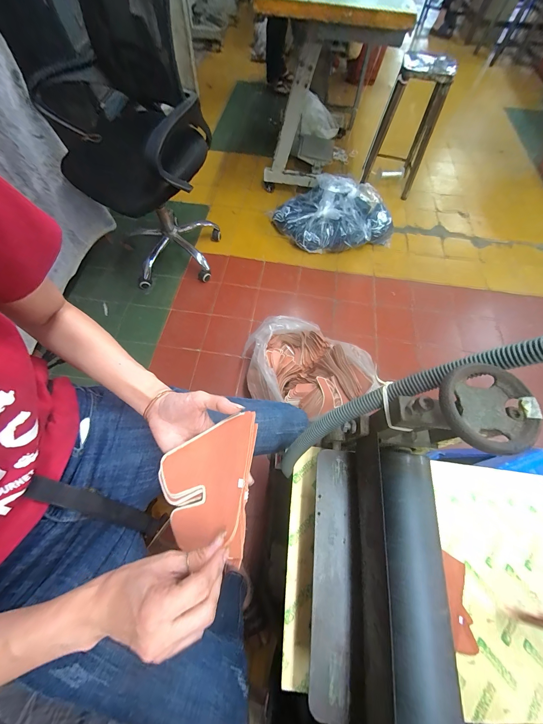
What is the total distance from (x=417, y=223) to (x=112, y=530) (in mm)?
1766

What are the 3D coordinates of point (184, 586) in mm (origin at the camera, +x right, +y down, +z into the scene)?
(-75, 193, 220)

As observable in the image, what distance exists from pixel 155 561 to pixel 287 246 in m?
1.440

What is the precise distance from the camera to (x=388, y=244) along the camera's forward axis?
1.344 meters

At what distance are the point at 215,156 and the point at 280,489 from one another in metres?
1.752

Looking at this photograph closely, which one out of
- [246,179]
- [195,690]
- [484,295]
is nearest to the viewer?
[195,690]

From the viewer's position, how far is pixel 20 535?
11.25 inches

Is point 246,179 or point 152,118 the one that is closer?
point 152,118

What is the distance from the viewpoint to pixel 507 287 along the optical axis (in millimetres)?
1245

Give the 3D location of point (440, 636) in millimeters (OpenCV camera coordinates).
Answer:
(178, 288, 268)

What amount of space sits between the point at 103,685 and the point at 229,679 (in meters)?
0.183

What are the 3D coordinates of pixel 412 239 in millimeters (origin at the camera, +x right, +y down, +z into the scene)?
(762, -662, 1377)

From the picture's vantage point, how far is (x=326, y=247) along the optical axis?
132.3 centimetres

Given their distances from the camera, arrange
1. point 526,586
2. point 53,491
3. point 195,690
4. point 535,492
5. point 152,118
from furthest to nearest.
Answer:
1. point 152,118
2. point 535,492
3. point 526,586
4. point 195,690
5. point 53,491

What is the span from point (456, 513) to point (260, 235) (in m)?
1.450

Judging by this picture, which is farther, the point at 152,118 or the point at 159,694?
the point at 152,118

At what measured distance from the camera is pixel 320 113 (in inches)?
61.54

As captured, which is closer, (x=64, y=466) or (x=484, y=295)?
(x=64, y=466)

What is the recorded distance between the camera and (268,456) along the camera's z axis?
95.7cm

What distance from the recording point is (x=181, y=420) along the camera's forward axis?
1.058 ft

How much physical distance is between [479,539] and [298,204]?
1.448 metres

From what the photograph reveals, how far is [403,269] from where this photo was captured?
141.0 centimetres

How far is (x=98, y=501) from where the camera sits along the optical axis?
33.3cm
